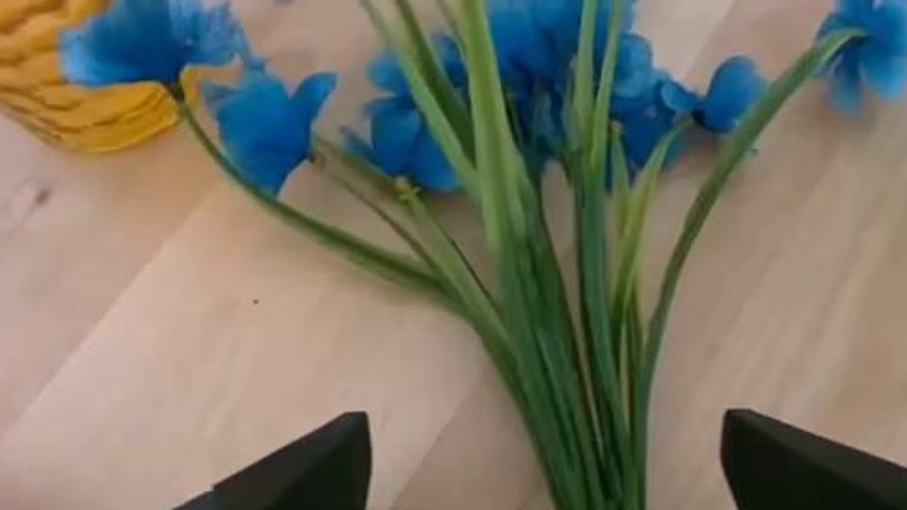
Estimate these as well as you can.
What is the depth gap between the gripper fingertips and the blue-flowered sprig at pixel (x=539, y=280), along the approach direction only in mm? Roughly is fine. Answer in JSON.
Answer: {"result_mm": 30}
